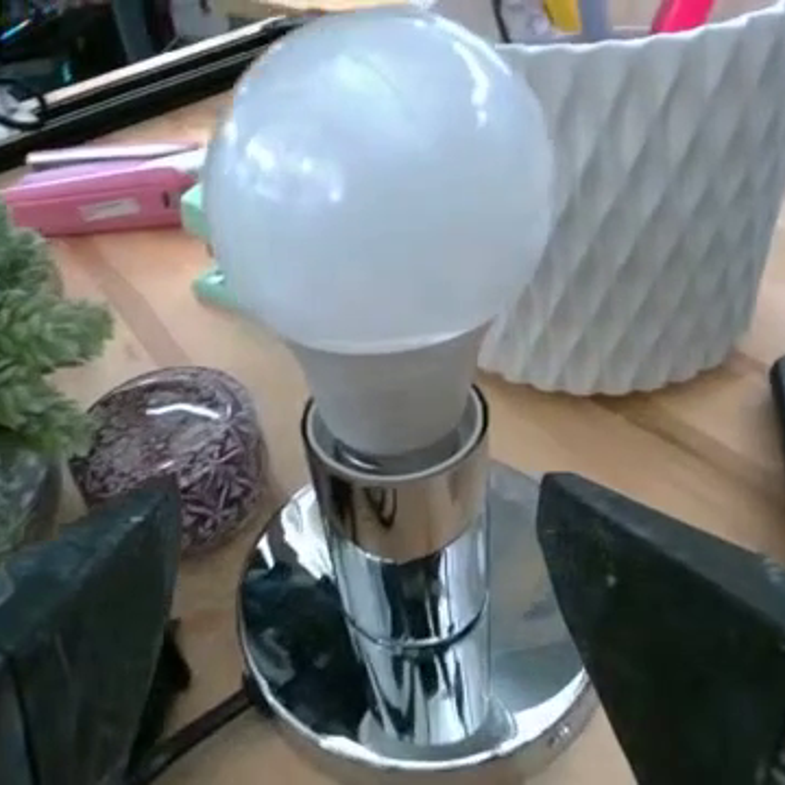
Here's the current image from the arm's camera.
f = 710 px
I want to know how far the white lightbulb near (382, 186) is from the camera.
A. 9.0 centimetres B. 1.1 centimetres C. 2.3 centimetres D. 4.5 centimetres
A. 9.0 centimetres
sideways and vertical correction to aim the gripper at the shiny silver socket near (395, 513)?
Right: 0.6 centimetres and down: 0.9 centimetres
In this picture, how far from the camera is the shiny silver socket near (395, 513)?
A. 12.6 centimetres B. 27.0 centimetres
A. 12.6 centimetres
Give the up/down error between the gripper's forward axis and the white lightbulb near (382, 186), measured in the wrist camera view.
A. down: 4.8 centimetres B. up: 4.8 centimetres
B. up: 4.8 centimetres
